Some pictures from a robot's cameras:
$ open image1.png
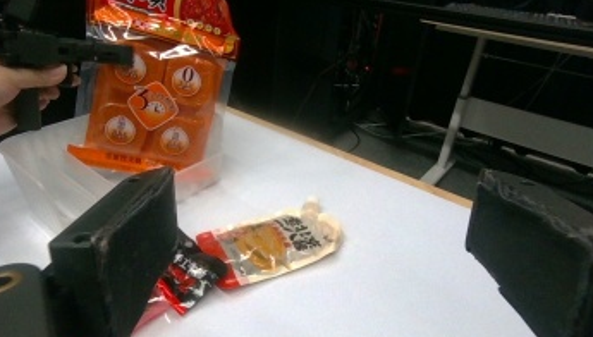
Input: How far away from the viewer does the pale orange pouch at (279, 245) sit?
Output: 0.41 metres.
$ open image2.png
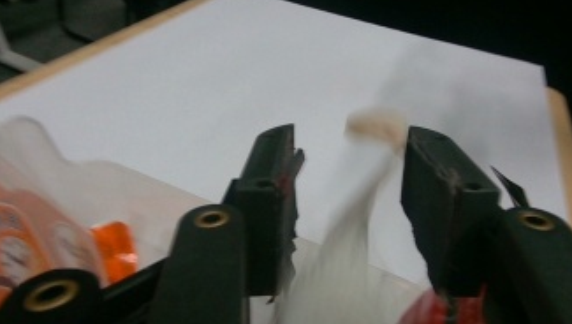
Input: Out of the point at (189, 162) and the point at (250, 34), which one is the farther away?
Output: The point at (250, 34).
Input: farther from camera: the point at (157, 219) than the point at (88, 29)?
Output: No.
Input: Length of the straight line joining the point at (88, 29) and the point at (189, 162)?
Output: 1.91 metres.
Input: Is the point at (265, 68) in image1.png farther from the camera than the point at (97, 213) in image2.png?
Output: Yes.
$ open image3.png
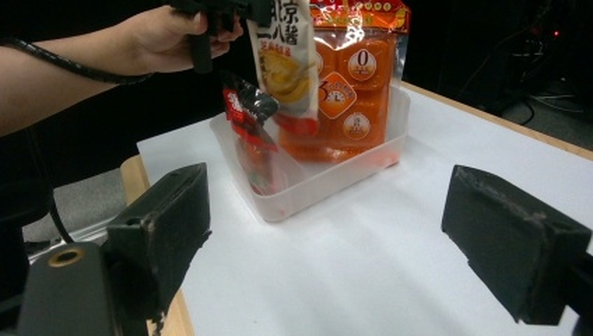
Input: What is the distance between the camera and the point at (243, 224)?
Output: 0.37 metres.
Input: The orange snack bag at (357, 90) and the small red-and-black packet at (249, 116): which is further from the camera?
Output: The orange snack bag.
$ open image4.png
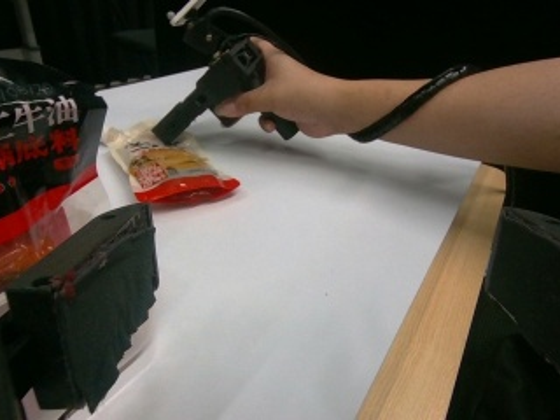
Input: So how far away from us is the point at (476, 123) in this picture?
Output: 0.31 metres.
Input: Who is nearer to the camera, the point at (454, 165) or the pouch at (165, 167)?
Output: The pouch at (165, 167).
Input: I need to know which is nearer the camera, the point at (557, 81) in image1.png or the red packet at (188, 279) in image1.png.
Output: The red packet at (188, 279) in image1.png.
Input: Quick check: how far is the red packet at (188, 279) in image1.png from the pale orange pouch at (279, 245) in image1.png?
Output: 0.10 metres.
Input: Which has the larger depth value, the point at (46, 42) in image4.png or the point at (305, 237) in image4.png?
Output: The point at (46, 42) in image4.png.
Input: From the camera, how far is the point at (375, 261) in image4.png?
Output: 0.29 metres.
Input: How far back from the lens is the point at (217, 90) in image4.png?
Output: 0.37 metres.
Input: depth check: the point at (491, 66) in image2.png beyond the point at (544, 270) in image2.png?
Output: Yes.
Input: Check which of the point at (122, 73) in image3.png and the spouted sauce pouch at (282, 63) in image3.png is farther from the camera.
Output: The point at (122, 73) in image3.png.
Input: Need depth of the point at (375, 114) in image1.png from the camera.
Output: 2.35 metres.
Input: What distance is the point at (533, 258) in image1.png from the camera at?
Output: 0.08 metres.
